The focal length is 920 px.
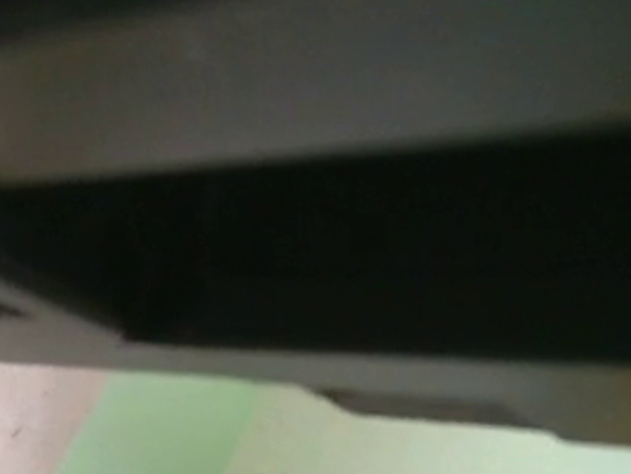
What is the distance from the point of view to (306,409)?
0.157 m

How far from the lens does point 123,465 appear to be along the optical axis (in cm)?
14.8

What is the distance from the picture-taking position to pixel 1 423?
14.5 cm

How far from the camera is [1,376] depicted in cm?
14.6
